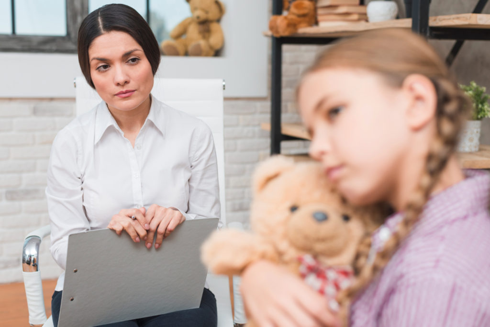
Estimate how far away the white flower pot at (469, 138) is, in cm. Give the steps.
Edges: (471, 120), (468, 152)
Physical size ~ 10.9 cm
Size in the image = sqrt((471 - 468)**2 + (152 - 120)**2) = 32 px
Focal length ~ 450 px
Depth = focal length * physical size / size in the image = 450 * 10.9 / 32 = 153.3 cm
